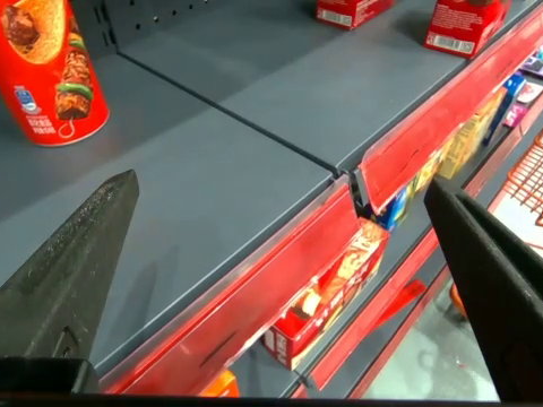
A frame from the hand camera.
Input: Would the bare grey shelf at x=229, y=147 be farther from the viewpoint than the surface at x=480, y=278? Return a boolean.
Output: True
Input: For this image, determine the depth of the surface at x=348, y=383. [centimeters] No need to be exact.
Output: 87 cm.
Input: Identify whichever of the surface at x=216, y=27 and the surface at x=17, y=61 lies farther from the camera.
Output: The surface at x=216, y=27.
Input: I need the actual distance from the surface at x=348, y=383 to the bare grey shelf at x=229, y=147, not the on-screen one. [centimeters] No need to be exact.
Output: 80 cm.
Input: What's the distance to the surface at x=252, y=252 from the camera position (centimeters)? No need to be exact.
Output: 20 cm.
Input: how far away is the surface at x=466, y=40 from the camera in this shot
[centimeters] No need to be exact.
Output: 35 cm.
